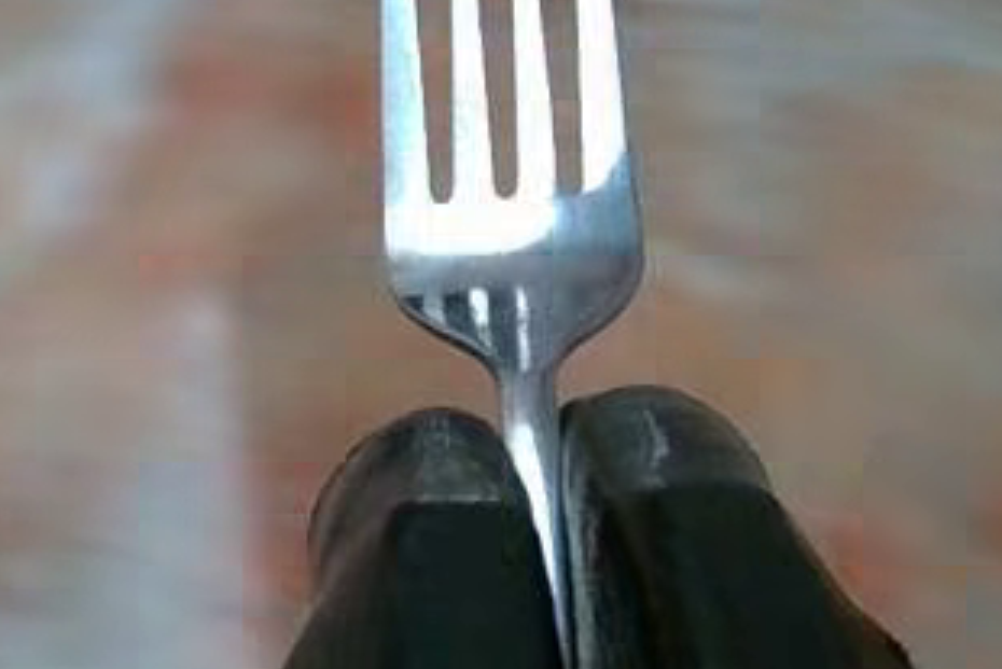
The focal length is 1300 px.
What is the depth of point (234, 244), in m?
0.224
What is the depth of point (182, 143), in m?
0.238
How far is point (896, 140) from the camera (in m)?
0.249
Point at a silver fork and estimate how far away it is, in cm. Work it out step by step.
Pixel: (522, 273)
Edge pixels: (386, 256), (641, 250)
Apparent size = √((641 - 386)² + (256 - 250)²) = 255 px
True size ≈ 2.3 cm
Depth = focal length · true size / apparent size = 1300 · 2.3 / 255 = 11.7 cm
